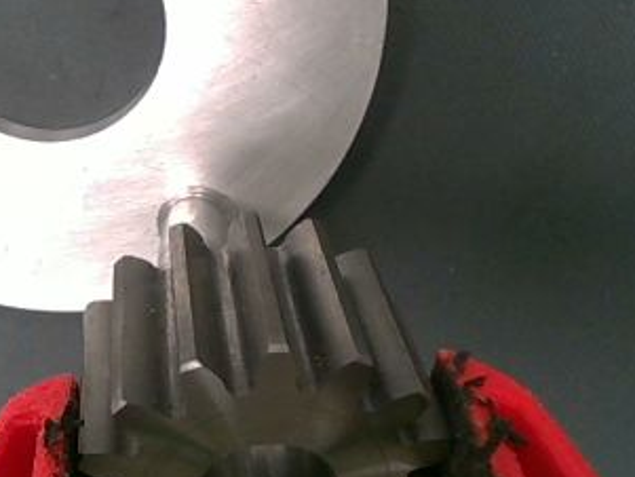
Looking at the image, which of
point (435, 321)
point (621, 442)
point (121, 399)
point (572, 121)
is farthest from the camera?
point (621, 442)

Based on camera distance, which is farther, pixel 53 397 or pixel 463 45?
pixel 463 45

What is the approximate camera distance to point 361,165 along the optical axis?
18.3cm

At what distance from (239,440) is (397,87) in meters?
0.106

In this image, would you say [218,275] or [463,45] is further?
[463,45]

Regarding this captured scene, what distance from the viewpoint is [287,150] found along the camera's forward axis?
173mm

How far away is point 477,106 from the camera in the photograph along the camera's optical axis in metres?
0.180

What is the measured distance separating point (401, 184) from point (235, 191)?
3.8 centimetres

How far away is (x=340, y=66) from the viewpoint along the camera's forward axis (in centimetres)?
16.6

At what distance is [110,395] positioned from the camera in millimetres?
86

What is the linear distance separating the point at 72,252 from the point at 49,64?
42 mm

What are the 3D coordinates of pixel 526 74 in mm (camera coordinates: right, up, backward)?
(44, 35, -178)

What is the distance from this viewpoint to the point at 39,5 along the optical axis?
0.156m

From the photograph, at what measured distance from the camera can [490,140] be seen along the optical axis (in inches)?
7.27

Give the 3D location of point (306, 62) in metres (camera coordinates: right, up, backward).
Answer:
(-0.002, 0.036, -0.164)

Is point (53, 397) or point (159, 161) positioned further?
point (159, 161)

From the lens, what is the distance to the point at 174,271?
94mm

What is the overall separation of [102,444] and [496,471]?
3.9 cm

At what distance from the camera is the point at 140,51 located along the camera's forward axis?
0.537ft

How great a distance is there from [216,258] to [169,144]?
0.076 m

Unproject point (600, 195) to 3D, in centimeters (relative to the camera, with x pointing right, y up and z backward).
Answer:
(6.3, 1.0, -19.5)

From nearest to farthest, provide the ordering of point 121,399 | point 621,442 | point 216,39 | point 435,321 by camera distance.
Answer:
point 121,399, point 216,39, point 435,321, point 621,442

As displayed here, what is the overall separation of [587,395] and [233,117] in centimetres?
12.1
